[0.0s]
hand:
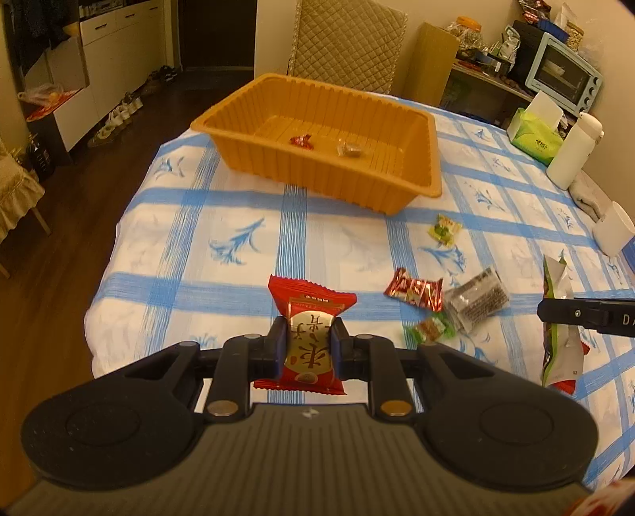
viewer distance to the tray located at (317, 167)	29.2 centimetres.
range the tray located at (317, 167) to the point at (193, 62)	316.8 centimetres.
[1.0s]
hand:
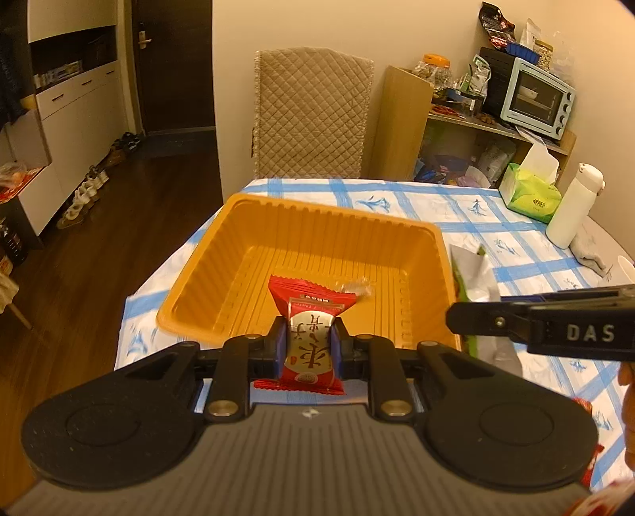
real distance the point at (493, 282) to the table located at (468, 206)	43.4 centimetres.
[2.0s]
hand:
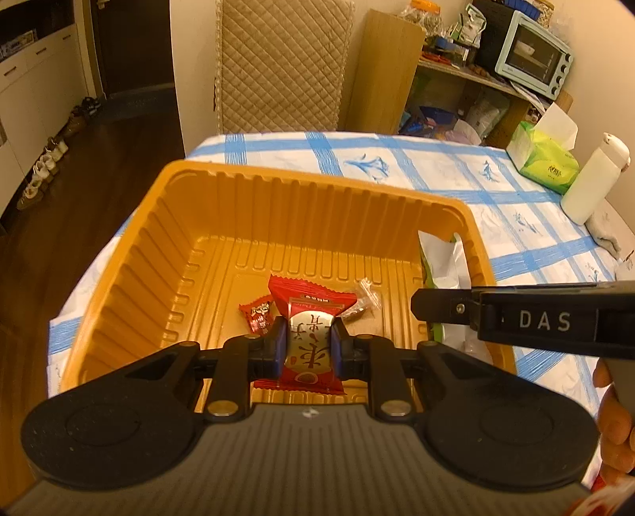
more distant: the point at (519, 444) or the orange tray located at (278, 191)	The orange tray located at (278, 191).
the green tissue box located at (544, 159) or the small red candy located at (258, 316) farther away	The green tissue box.
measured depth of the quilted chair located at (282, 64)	80.3 centimetres.
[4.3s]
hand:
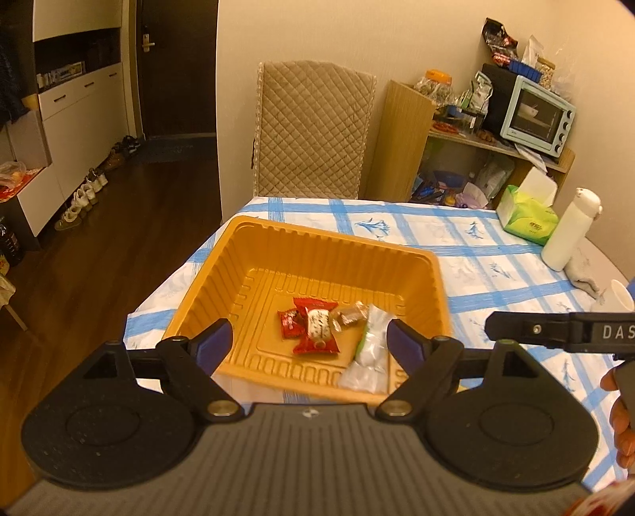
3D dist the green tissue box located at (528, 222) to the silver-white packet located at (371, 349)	49.6 centimetres.
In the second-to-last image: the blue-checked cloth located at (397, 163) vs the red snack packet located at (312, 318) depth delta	23.9 centimetres.
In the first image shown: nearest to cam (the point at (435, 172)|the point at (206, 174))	The point at (435, 172).
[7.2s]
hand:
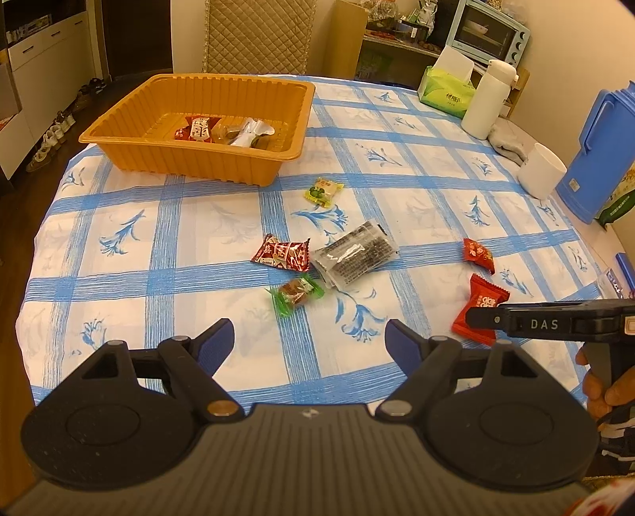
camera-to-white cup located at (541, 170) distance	39.6 centimetres.
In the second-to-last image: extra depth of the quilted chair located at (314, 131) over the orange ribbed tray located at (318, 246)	65.8 centimetres.
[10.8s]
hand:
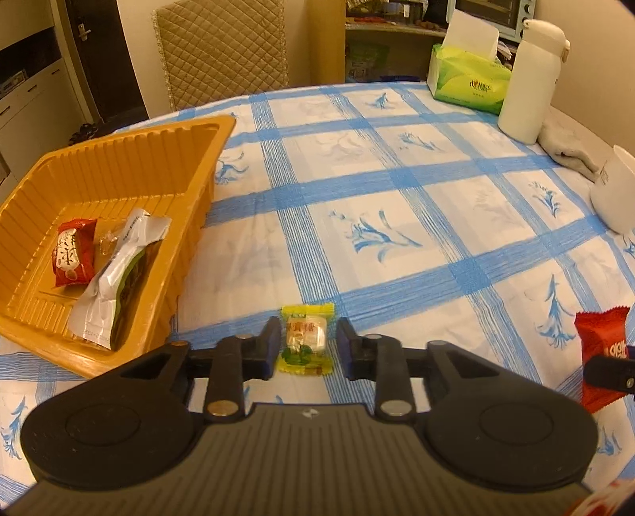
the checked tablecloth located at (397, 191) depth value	25.3 centimetres.
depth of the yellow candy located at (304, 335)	14.3 centimetres.
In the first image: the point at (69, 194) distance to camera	129.2 centimetres.
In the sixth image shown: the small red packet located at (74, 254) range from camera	18.2 centimetres.
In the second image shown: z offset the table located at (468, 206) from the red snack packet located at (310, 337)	38.6 centimetres.
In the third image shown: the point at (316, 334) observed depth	14.1 centimetres.
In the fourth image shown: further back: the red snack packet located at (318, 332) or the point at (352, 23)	The point at (352, 23).
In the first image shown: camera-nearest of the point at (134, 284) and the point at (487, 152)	The point at (134, 284).
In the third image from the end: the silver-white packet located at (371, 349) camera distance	29.7 centimetres.
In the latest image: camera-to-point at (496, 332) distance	16.5 centimetres.
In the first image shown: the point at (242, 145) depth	29.6 centimetres.
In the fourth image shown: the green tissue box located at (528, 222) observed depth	51.8 centimetres.
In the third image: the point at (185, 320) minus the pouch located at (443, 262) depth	4.7 centimetres.
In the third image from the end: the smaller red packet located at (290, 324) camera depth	31.8 centimetres.
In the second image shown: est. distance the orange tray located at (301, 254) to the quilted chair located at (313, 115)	79.8 centimetres.
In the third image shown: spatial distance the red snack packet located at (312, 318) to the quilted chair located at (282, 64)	91.5 centimetres.
